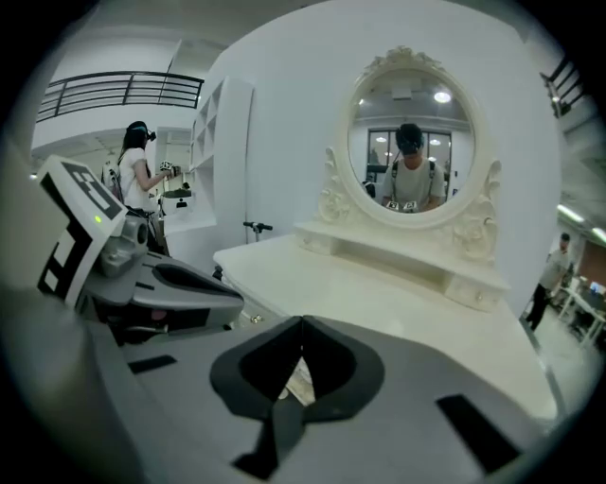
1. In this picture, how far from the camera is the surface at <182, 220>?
Approximately 100.3 centimeters.
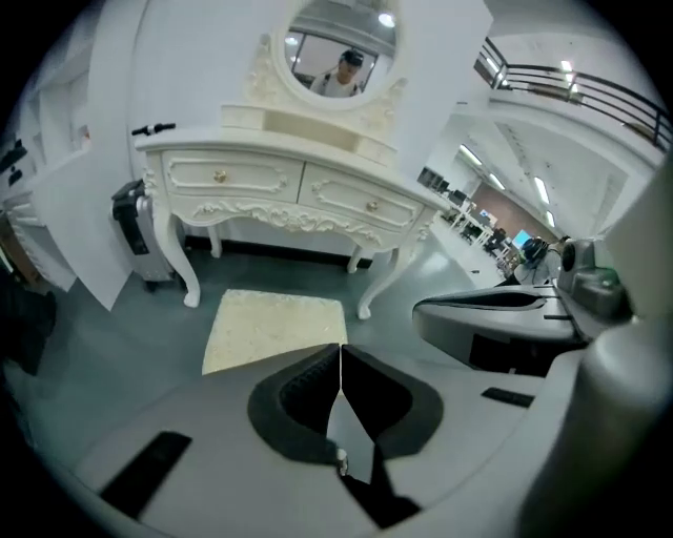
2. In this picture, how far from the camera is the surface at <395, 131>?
Approximately 59.7 centimeters.
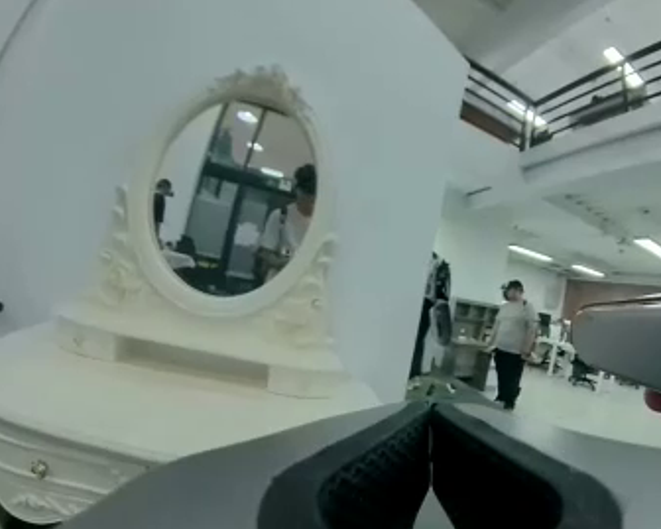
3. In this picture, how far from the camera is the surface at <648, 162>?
Approximately 131.9 centimeters.
